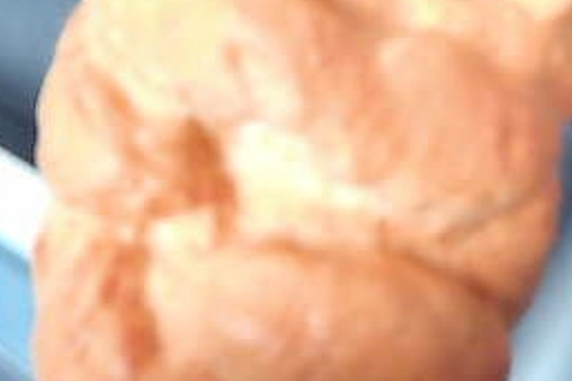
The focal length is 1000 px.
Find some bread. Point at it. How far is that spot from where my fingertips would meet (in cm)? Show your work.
Where the fingertips would meet: at (276, 380), depth ≈ 12.3 cm
Bread: at (307, 120), depth ≈ 8.3 cm
Forward = object depth - fingertip depth = 8.3 - 12.3 = -4.0 cm
Right of the fingertips ≈ 0.2 cm
Down from the fingertips ≈ -3.1 cm
Total distance = √(forward² + right² + down²) = √((-4.0)² + 0.2² + (-3.1)²) = 5.1 cm
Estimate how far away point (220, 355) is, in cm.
7.9
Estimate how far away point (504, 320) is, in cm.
9.0
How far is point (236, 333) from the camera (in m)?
0.08
